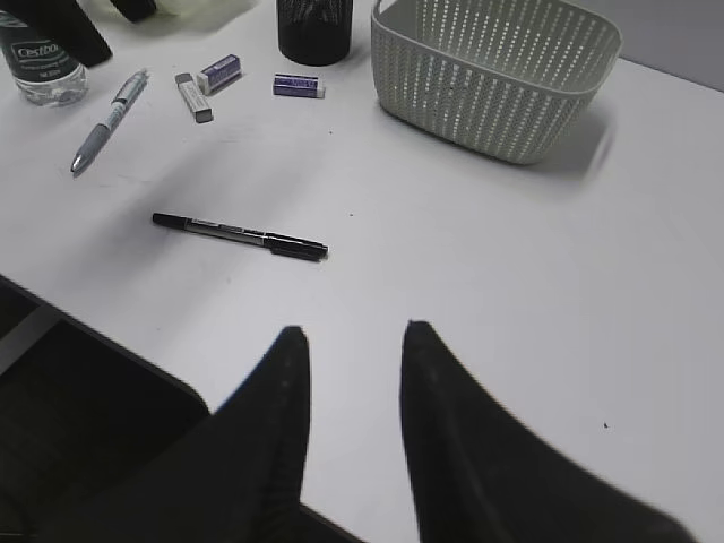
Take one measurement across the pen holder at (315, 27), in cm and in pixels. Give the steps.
True span ~ 7.2 cm
Opposite edges: (278, 32), (350, 32)
Apparent span = 350 - 278 = 72 px
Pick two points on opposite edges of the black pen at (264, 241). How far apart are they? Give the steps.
True span ~ 13.6 cm
Opposite edges: (153, 221), (327, 253)
Apparent span = sqrt((327 - 153)**2 + (253 - 221)**2) = 177 px
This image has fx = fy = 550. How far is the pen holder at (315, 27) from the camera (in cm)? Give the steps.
Distance from the camera = focal length * true span / apparent span = 550 * 7.2 / 72 = 55.0 cm
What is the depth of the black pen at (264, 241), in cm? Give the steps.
Distance from the camera = focal length * true span / apparent span = 550 * 13.6 / 177 = 42.3 cm
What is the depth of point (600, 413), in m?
0.360
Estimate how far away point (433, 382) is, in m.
0.092
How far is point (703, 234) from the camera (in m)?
0.465
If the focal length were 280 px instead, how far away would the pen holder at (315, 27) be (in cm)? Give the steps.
Distance from the camera = focal length * true span / apparent span = 280 * 7.2 / 72 = 28.0 cm
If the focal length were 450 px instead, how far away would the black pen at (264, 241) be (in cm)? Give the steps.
Distance from the camera = focal length * true span / apparent span = 450 * 13.6 / 177 = 34.6 cm
